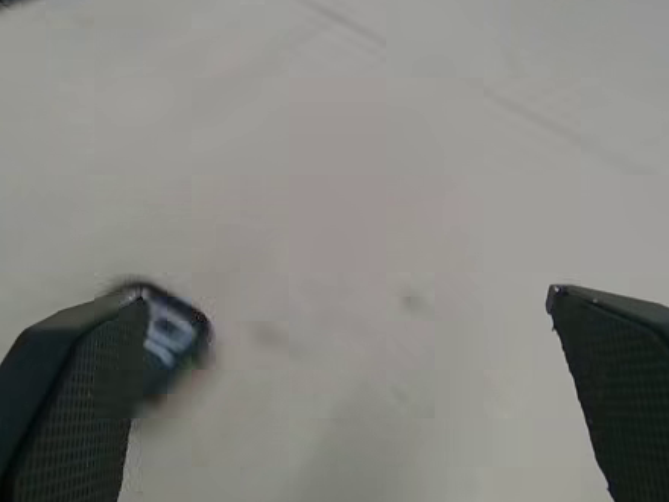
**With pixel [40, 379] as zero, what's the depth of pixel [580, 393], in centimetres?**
3.4

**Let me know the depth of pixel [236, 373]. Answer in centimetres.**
17.6

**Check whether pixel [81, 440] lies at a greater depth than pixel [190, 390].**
no

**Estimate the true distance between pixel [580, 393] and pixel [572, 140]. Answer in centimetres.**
23.9

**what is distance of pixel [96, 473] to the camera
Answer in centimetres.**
7.3

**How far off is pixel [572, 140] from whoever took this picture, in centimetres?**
30.9

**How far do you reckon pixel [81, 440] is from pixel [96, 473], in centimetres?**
0.7

